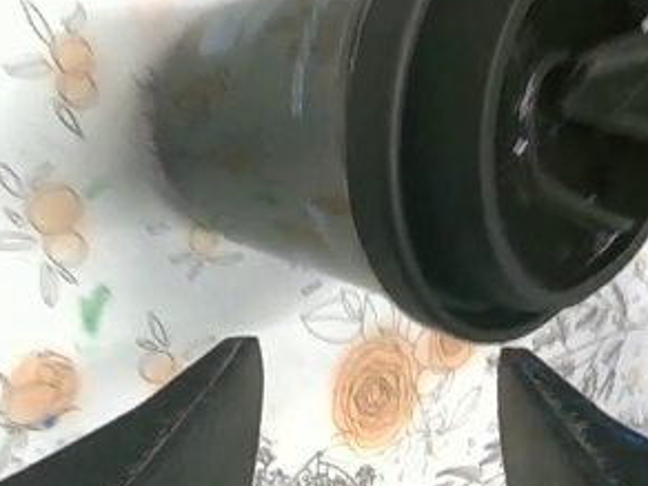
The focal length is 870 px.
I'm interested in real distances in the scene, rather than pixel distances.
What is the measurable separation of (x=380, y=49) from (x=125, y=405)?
0.130 metres

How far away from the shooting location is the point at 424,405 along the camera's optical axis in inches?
12.22

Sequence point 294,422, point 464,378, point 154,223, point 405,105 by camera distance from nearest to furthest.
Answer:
point 405,105
point 154,223
point 294,422
point 464,378

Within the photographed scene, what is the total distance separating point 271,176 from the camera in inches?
6.96

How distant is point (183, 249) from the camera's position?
0.238m

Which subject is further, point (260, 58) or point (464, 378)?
point (464, 378)

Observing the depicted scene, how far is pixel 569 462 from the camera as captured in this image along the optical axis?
0.091 meters

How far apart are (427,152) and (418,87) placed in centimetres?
1.1

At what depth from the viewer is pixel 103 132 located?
0.220 metres

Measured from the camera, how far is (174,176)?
0.225 metres

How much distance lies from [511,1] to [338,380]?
0.534ft

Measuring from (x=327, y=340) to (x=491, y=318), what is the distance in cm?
11.6

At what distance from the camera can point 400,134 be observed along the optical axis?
14.5cm

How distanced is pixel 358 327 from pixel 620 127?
133mm

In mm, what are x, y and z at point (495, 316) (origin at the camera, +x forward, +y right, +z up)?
(167, 33, -14)

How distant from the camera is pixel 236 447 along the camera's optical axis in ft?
0.421

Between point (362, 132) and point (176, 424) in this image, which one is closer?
point (176, 424)

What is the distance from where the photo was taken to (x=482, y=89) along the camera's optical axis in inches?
5.59

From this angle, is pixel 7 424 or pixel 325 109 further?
pixel 7 424

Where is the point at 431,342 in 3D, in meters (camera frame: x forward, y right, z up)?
(0.309, 0.039, -0.036)

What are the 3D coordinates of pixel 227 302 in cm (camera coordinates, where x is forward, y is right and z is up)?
(25.0, -2.7, -1.7)

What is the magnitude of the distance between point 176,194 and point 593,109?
0.114 meters

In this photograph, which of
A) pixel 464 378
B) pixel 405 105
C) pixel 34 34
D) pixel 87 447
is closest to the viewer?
pixel 87 447
